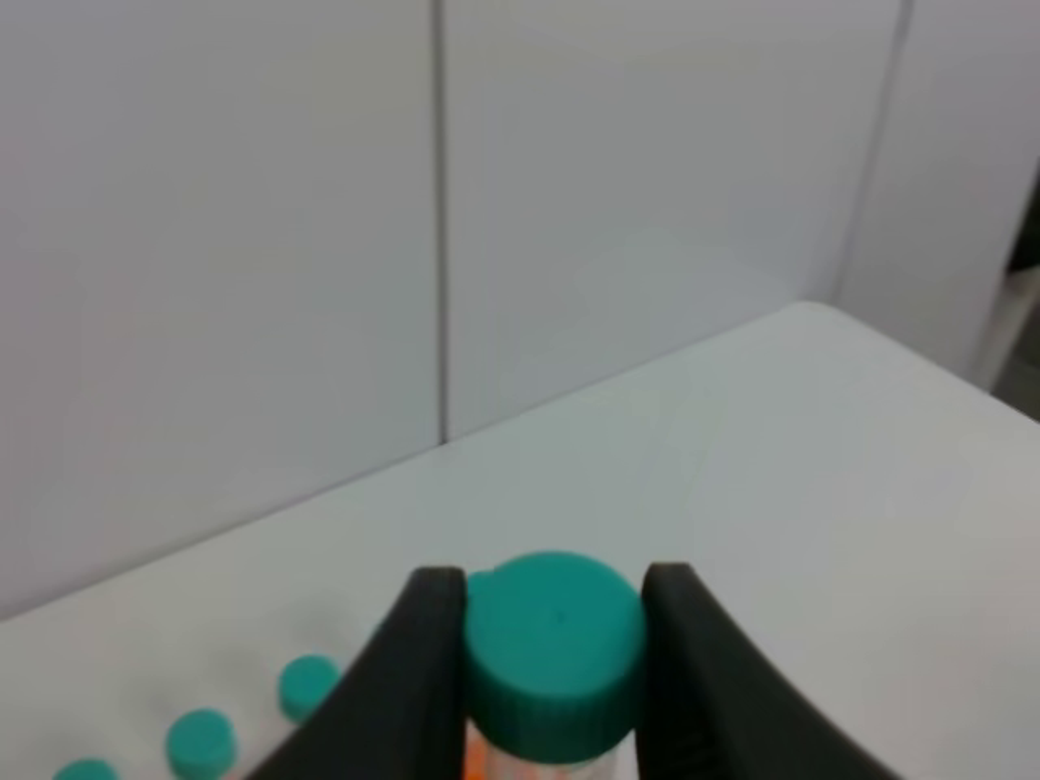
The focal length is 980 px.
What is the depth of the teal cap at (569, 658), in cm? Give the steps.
Real size ~ 1.8 cm
Endpoints: (467, 658), (642, 658)
Size in pixels = 642 - 467 = 175 px
Depth = focal length * real size / size in pixels = 980 * 1.8 / 175 = 10.1 cm
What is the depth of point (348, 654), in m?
0.506
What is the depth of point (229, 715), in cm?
47.2
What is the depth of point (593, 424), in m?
0.677
